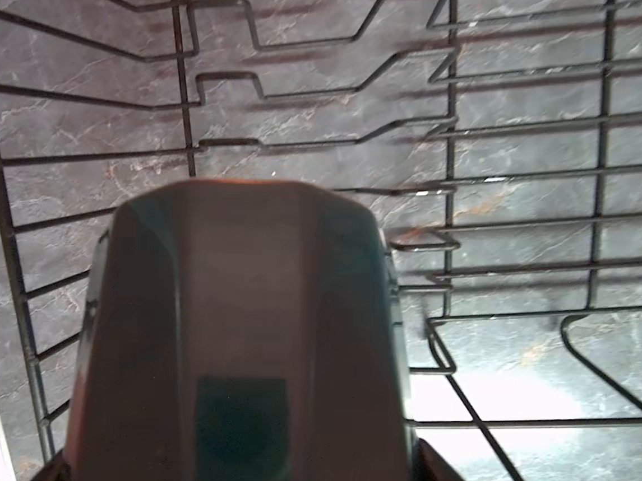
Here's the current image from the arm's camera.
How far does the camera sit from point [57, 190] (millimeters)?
226

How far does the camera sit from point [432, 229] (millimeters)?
258

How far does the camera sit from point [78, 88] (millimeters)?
219

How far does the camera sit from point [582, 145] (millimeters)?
262

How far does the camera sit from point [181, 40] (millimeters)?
222

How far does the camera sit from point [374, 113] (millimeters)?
244

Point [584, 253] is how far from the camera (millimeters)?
274

